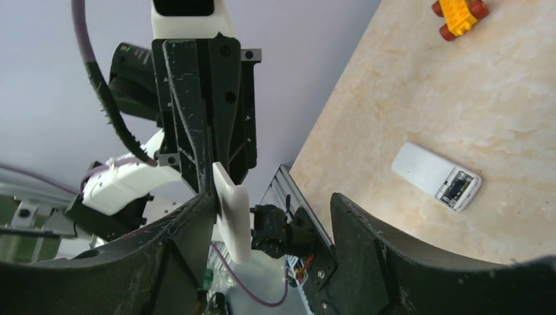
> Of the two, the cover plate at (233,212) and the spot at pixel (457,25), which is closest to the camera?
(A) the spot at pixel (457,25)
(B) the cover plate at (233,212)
B
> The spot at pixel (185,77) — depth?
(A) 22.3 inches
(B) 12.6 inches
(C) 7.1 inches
C
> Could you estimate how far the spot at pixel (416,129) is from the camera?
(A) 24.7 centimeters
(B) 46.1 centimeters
B
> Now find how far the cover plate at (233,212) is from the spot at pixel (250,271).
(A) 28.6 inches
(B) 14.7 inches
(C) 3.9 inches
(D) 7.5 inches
A
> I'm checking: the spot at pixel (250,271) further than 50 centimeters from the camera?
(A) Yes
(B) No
A
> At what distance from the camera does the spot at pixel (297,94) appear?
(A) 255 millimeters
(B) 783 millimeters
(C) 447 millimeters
B
